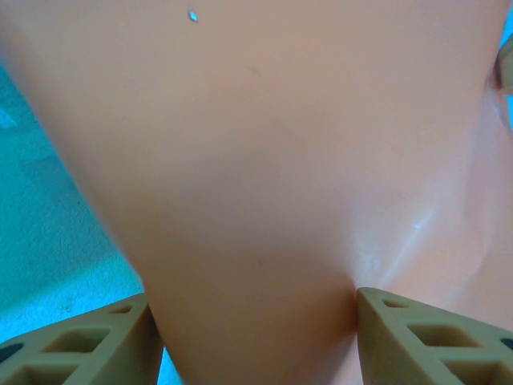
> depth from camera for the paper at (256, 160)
Approximately 93 millimetres
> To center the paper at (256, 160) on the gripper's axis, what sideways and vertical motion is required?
0 millimetres to the right, 39 millimetres up
